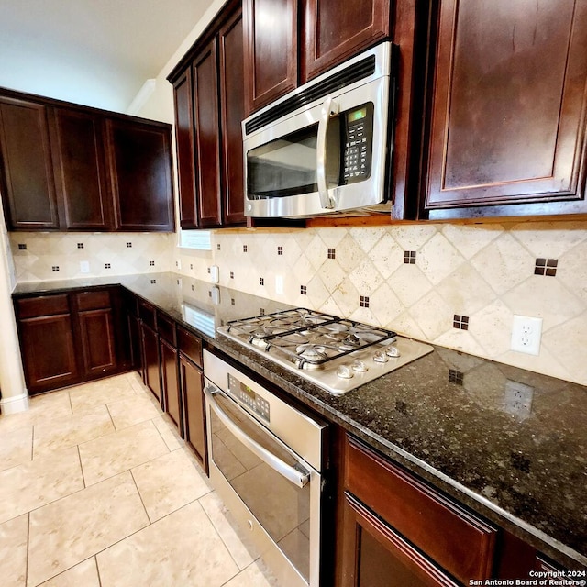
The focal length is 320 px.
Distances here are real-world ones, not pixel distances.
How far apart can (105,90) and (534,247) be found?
4.49 m

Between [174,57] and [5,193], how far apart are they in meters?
1.88

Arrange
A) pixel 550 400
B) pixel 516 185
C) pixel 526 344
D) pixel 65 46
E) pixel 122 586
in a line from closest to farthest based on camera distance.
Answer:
pixel 516 185
pixel 550 400
pixel 526 344
pixel 122 586
pixel 65 46

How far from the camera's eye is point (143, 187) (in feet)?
10.5

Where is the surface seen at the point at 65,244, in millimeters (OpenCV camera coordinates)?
(-2249, -484, 3141)

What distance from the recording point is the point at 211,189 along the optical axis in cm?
202

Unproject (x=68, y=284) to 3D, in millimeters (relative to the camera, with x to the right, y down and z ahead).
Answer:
(-2060, -80, 2912)

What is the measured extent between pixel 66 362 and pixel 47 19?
2.73 m

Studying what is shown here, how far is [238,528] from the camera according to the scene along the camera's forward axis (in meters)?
1.54

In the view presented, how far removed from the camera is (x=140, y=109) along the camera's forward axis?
12.6 ft

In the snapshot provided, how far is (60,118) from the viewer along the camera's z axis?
269 centimetres

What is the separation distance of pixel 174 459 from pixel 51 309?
173cm

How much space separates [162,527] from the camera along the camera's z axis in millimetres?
1539

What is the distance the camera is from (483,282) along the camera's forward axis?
1.09m

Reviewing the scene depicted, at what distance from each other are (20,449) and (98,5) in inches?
122

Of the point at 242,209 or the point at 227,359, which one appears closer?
the point at 227,359

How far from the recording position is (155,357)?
2.32 m

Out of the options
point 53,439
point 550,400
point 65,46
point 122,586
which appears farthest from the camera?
point 65,46

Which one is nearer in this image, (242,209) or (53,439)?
(242,209)

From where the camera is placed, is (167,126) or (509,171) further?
(167,126)

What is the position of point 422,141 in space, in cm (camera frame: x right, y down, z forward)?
(36, -42, 89)

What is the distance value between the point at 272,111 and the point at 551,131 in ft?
3.21

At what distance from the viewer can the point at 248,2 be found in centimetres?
143
